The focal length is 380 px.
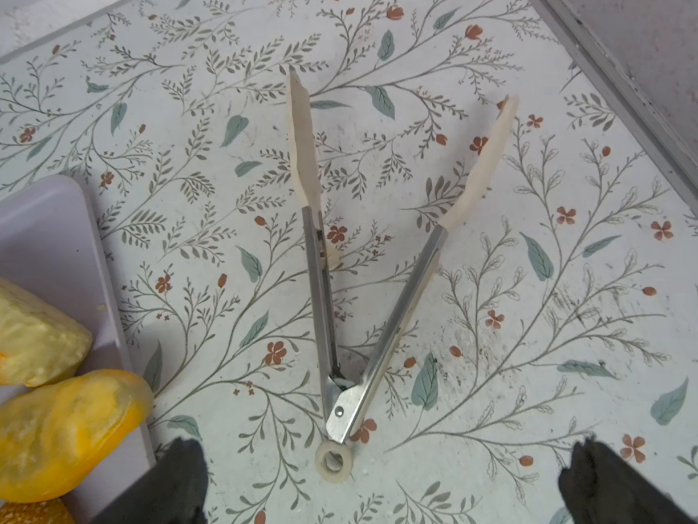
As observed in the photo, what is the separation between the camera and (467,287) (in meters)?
0.26

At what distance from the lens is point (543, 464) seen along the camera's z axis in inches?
8.68

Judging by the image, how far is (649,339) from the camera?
0.22 meters

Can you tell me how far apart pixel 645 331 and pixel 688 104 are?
0.19m

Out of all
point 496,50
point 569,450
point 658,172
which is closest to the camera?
point 569,450

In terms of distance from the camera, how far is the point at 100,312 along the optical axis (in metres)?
0.31

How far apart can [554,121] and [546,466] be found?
0.739 ft

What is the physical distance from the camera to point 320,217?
266 mm

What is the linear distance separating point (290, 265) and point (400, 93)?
160mm

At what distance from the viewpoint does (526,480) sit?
0.724ft

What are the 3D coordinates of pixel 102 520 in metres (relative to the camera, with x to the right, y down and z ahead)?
(-0.043, 0.042, 0.075)

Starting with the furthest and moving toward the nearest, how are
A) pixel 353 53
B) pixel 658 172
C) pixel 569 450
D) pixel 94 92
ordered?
pixel 94 92 → pixel 353 53 → pixel 658 172 → pixel 569 450

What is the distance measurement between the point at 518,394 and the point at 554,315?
5.4 cm

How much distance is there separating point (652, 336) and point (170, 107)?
41.7 cm

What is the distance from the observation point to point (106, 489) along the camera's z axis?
277mm

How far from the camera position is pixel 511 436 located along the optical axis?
22.9cm

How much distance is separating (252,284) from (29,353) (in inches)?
5.22

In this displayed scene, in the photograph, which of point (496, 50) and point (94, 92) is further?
point (94, 92)

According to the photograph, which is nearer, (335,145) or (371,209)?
(371,209)

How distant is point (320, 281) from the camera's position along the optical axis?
251 millimetres

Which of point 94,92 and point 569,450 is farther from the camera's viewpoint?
point 94,92

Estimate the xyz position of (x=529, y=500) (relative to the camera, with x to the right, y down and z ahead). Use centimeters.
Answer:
(10.6, 13.0, 21.8)

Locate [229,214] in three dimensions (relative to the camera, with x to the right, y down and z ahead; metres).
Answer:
(-0.093, -0.036, 0.318)
